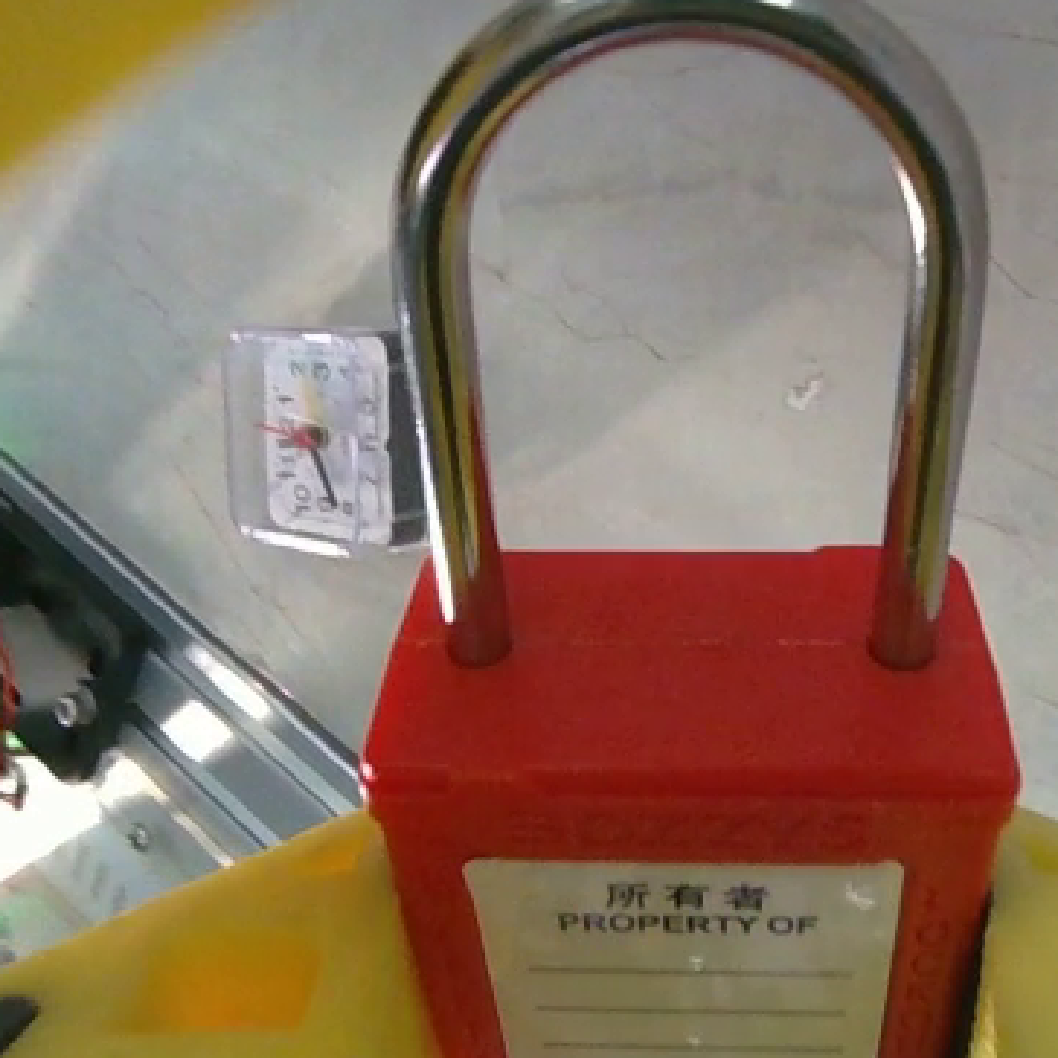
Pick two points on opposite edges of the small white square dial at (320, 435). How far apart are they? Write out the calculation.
Real size ≈ 5.9 cm
Opposite edges: (315, 328), (327, 552)
Size in pixels = sqrt((327 - 315)^2 + (552 - 328)^2) = 224 px
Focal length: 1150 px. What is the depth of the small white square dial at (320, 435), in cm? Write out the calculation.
Depth = focal length * real size / size in pixels = 1150 * 5.9 / 224 = 30.3 cm
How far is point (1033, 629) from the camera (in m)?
0.245
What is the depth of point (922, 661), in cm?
7.4
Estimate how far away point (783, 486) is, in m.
0.268
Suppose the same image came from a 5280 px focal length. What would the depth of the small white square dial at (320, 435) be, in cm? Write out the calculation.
Depth = focal length * real size / size in pixels = 5280 * 5.9 / 224 = 139.1 cm
